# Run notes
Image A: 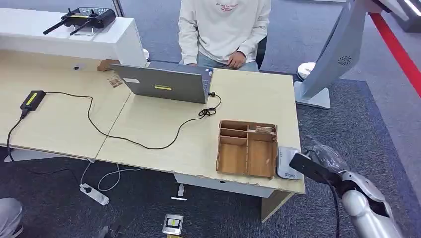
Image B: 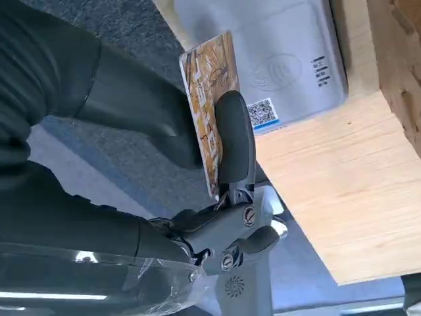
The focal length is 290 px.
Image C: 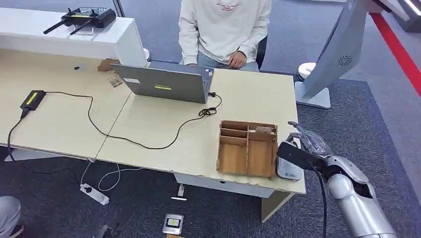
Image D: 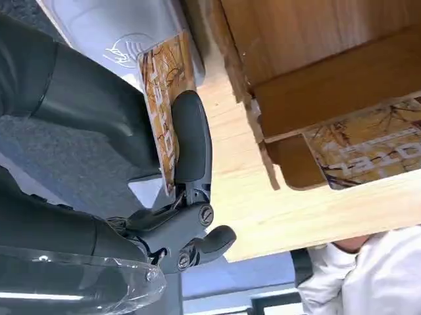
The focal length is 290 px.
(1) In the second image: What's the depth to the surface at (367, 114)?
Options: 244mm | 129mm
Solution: 244mm
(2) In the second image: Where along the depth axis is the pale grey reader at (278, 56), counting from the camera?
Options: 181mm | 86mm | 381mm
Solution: 181mm
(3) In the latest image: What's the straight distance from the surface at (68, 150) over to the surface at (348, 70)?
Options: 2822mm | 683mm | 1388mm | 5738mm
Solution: 1388mm
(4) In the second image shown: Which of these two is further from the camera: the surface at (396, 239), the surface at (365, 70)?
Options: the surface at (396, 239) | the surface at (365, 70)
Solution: the surface at (396, 239)
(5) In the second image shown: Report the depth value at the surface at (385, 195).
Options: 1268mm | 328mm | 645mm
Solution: 328mm
